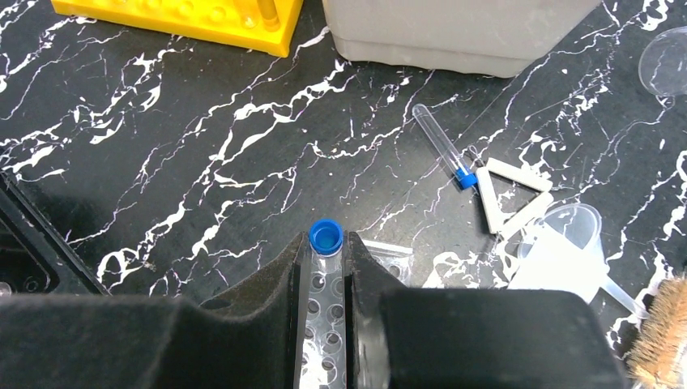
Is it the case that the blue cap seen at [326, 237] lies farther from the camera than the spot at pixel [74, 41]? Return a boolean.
false
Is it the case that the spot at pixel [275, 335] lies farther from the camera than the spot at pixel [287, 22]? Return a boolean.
false
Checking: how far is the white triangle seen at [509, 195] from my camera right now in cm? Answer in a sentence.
It's 29.3cm away.
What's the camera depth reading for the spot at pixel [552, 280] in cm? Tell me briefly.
Maybe 27.3cm.
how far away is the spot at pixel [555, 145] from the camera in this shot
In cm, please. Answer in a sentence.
The camera is 30.2cm from the spot at pixel [555, 145].
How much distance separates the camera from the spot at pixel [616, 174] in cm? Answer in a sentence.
Its depth is about 29.5cm.
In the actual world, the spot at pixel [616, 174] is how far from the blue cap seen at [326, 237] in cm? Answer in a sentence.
The distance is about 29.0cm.
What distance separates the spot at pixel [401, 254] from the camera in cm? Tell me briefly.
Roughly 28.4cm.
